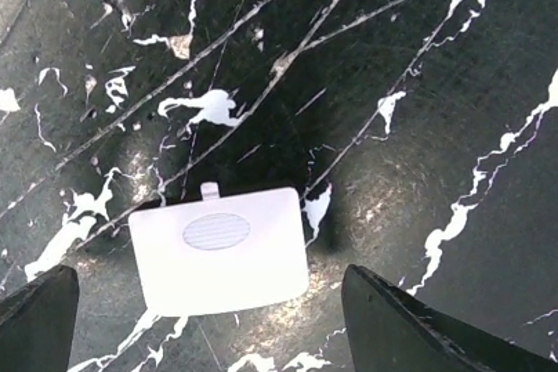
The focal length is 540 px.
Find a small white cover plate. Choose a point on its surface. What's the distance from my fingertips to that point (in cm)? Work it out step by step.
Where the fingertips would meet: at (211, 279), depth ≈ 14.9 cm
Small white cover plate: at (245, 262), depth ≈ 16.0 cm
Ahead = object depth - fingertip depth = 16.0 - 14.9 = 1.1 cm
Right of the fingertips ≈ 1.0 cm
Down from the fingertips ≈ -0.4 cm
Straight-line distance = √(ahead² + right² + down²) = √(1.1² + 1.0² + (-0.4)²) = 1.5 cm
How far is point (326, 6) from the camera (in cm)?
13.7
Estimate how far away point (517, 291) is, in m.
0.167
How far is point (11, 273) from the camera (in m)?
0.166
